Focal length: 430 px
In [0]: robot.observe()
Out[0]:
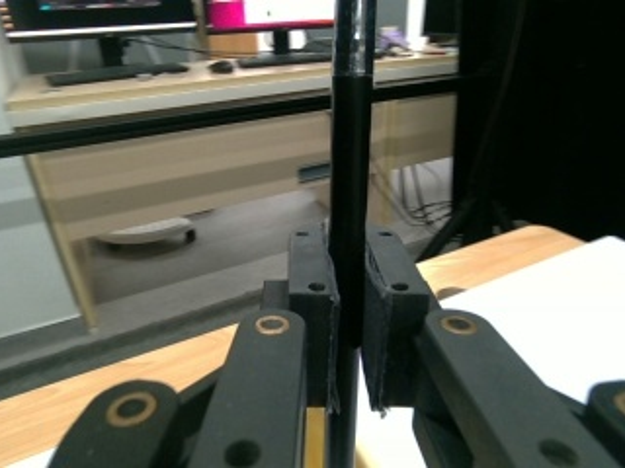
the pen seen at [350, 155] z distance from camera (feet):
0.3
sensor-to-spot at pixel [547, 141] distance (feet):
4.7
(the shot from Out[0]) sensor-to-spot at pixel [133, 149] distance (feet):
4.1
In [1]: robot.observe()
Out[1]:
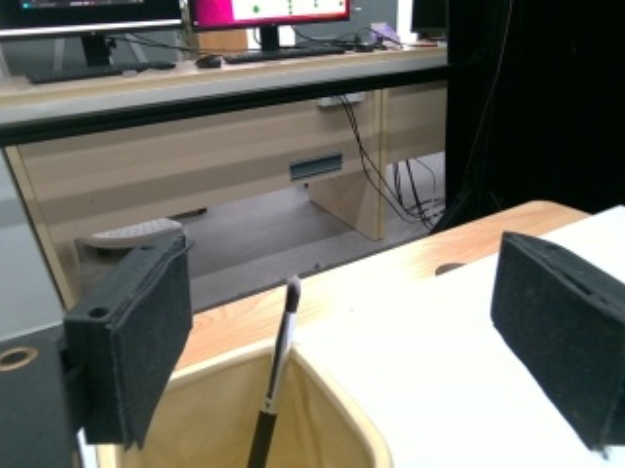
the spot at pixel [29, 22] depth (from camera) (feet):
4.3
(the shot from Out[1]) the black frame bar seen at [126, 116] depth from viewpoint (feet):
2.9
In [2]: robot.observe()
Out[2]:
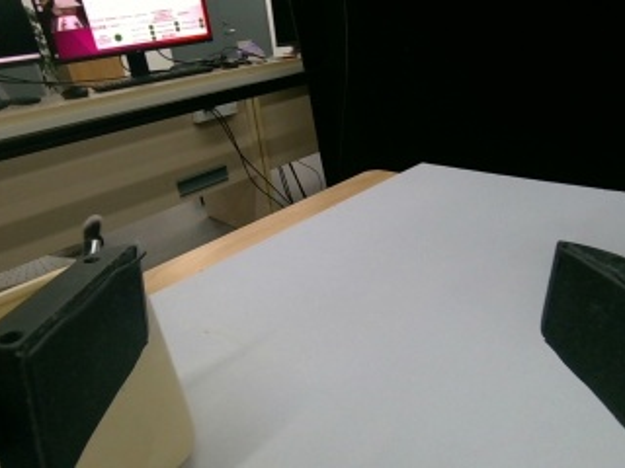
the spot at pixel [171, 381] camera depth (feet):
0.7
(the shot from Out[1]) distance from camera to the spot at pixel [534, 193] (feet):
5.0
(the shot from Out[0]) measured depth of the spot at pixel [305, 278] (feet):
0.3
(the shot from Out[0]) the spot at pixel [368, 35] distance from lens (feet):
0.3
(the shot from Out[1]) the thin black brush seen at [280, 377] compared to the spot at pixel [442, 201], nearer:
thin black brush seen at [280, 377]
